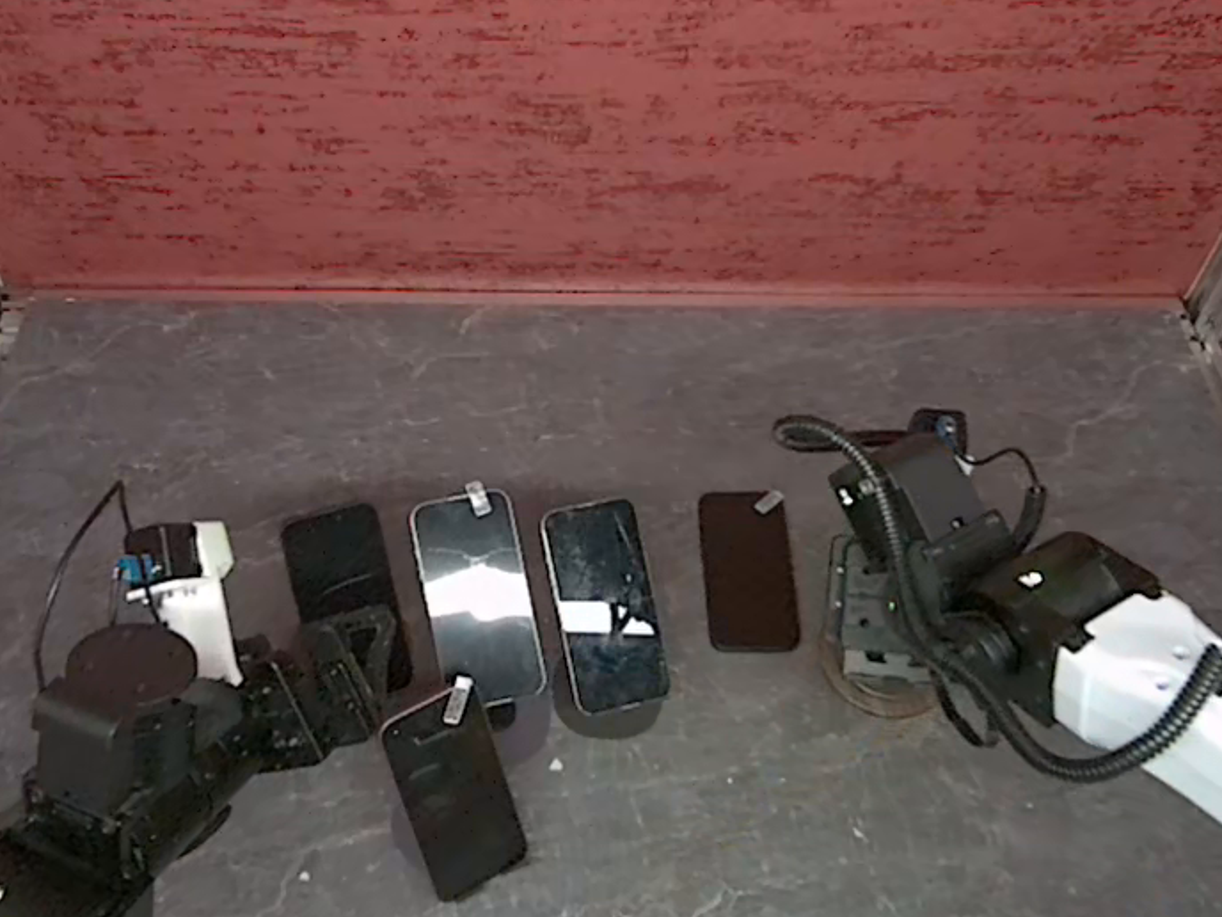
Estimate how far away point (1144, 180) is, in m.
1.16
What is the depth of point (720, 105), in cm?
108.4
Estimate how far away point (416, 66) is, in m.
1.06
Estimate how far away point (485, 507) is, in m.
0.91
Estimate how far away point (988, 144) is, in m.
1.12
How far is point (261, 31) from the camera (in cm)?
103.6
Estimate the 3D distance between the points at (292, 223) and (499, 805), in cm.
59.3
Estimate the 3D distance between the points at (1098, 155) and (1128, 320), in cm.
18.1
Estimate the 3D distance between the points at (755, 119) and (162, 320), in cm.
58.0
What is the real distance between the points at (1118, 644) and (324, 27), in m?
0.76
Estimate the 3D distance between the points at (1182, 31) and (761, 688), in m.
0.63
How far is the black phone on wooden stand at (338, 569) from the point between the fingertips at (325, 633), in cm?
14.3
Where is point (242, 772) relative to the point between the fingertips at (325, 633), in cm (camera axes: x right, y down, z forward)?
-2.3, 5.2, -11.5
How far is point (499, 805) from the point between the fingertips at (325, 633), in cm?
18.0
